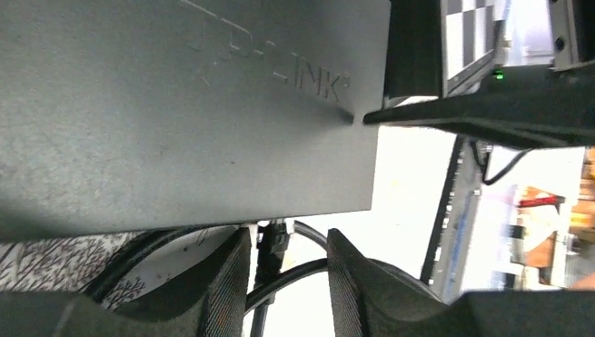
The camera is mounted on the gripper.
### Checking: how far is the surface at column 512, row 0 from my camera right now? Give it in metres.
That's 0.644 meters.

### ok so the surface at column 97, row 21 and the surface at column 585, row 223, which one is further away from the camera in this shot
It's the surface at column 585, row 223.

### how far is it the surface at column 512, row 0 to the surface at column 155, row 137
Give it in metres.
Just about 0.725 meters.

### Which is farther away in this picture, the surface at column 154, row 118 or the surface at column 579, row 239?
I'd go with the surface at column 579, row 239.

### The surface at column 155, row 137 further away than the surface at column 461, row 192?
no

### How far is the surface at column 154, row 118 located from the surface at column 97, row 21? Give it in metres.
The distance is about 0.022 meters.

